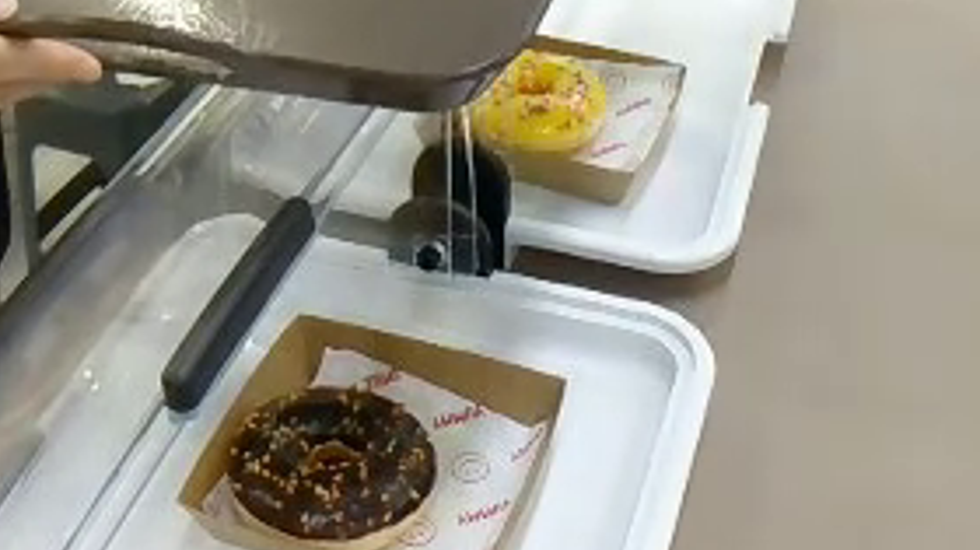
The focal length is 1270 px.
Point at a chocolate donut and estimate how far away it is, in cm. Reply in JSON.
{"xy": [330, 467], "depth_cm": 54.1}
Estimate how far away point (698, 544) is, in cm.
57.6
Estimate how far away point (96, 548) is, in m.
0.328
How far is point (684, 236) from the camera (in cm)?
72.1
